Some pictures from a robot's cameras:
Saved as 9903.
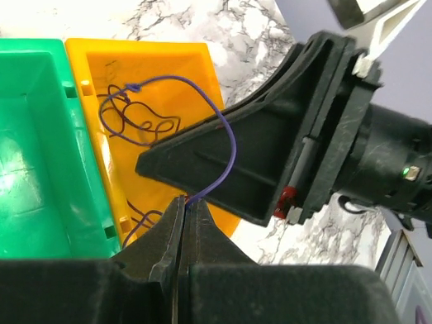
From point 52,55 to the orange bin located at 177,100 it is 0.129 metres.
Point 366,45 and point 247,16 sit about 0.313 metres from each other.
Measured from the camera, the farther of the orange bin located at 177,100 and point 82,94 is the orange bin located at 177,100.
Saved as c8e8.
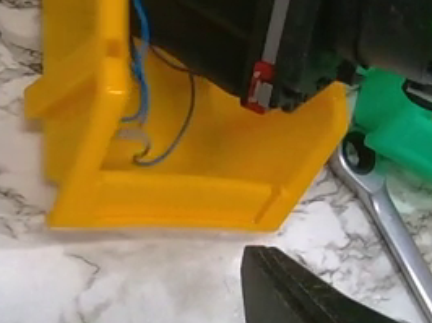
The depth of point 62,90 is 0.239 metres.
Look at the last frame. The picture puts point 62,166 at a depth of 0.253 metres.
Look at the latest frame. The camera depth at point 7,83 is 0.283 metres.
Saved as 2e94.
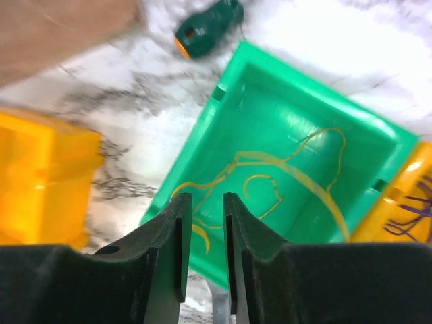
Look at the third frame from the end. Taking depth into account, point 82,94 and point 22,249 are 0.124 metres apart.
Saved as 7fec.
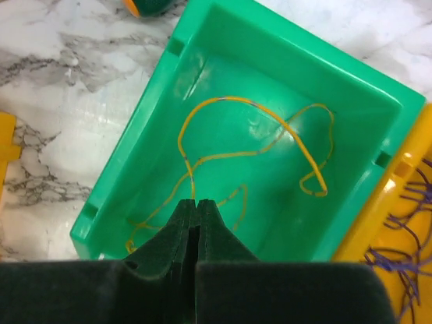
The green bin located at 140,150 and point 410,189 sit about 0.183 metres from each other.
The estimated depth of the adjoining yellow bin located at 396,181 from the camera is 0.146 metres.
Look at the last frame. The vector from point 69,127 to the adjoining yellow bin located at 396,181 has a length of 0.212 metres.
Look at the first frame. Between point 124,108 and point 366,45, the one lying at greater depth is point 124,108.
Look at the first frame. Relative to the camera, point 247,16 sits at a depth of 0.442 metres.
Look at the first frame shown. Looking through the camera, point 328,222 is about 0.475 metres away.
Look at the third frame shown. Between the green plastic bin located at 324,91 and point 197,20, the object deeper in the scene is point 197,20.
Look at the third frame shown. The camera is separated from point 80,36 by 0.242 metres.
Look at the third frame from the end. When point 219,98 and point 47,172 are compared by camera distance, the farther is point 219,98.
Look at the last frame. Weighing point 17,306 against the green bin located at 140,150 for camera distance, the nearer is point 17,306.
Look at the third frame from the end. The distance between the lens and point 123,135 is 0.307 metres.
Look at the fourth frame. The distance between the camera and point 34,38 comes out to 0.218 metres.
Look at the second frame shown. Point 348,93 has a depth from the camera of 0.395 metres.
